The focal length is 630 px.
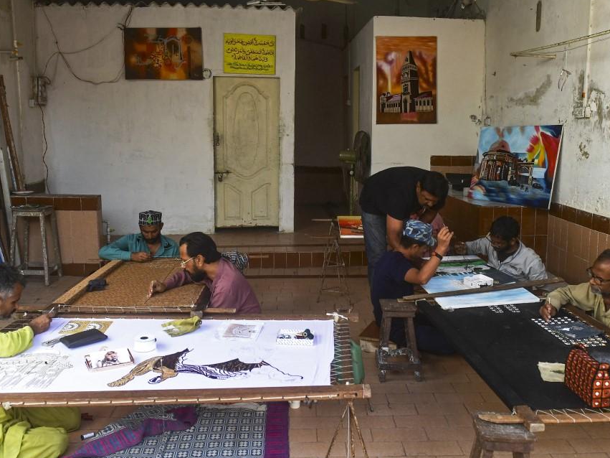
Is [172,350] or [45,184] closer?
[172,350]

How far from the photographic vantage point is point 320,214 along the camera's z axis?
422 inches

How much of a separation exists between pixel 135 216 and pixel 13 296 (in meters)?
5.71

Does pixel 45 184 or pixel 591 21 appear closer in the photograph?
pixel 591 21

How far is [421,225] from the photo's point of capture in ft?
15.4

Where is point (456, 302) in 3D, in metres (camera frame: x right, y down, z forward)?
(0.99, 0.48, 4.08)

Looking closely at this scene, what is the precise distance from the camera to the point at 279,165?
893cm

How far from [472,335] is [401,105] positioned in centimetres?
532

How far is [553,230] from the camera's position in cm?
620

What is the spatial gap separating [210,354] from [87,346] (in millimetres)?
681

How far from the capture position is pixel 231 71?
28.2 ft

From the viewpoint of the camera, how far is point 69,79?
857 centimetres

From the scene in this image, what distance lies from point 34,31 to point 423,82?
5.24 m

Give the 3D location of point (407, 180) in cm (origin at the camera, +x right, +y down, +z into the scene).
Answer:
(83, -39, 503)

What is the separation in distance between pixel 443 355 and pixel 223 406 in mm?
1843

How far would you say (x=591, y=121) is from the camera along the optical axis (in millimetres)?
5528

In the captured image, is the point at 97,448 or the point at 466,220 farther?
the point at 466,220

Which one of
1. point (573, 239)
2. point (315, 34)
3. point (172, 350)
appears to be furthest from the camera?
point (315, 34)

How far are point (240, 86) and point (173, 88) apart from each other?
93 cm

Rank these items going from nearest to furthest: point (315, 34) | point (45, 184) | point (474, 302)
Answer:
1. point (474, 302)
2. point (45, 184)
3. point (315, 34)

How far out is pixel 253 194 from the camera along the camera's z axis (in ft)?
29.7

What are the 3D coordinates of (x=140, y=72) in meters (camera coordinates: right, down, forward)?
(-2.25, -2.14, 8.57)

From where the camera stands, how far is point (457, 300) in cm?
412
